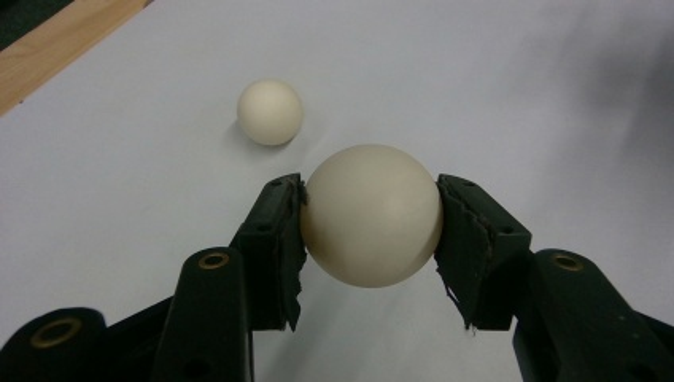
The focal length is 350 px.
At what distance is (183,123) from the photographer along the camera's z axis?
0.776ft

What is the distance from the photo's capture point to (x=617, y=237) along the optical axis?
0.193 m

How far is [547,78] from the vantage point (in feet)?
0.802

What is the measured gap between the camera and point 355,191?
0.075 meters

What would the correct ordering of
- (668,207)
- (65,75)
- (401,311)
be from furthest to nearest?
(65,75) > (668,207) > (401,311)

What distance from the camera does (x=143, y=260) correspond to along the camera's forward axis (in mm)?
194

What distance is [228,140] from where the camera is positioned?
22.9cm

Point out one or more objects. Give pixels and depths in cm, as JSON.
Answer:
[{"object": "cream ball", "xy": [371, 215], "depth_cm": 7.3}]

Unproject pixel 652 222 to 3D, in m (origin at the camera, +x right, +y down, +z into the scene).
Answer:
(0.181, 0.018, 0.196)

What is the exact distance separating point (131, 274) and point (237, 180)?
0.079 metres

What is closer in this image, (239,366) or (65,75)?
(239,366)

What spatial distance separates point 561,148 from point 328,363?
19.2 centimetres

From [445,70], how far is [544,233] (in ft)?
0.427

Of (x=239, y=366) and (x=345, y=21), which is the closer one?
(x=239, y=366)

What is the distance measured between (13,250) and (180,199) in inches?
3.83

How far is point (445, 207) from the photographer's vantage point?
0.268ft

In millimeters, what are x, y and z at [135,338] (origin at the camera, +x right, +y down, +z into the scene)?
(-39, 29, 66)

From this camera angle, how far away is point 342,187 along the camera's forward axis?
0.250 ft
